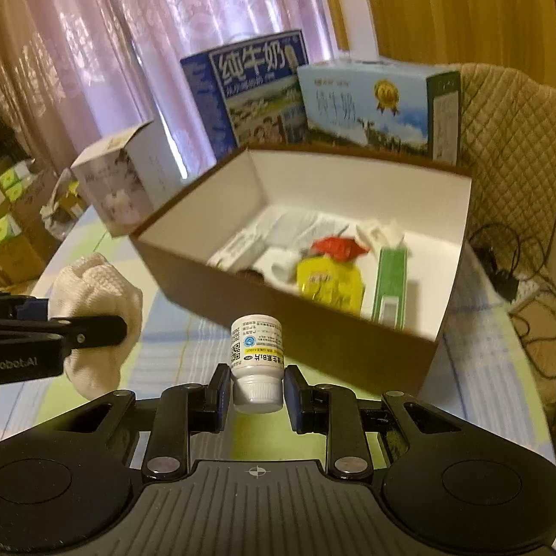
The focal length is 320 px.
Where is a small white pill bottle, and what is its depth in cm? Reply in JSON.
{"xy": [256, 359], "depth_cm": 13.6}
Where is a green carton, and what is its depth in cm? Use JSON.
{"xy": [390, 284], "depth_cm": 28.8}
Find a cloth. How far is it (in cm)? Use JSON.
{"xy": [95, 286], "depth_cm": 17.6}
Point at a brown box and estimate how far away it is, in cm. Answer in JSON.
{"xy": [300, 316], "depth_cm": 24.4}
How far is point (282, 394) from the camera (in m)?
0.132
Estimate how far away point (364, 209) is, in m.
0.424
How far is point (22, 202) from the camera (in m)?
1.003
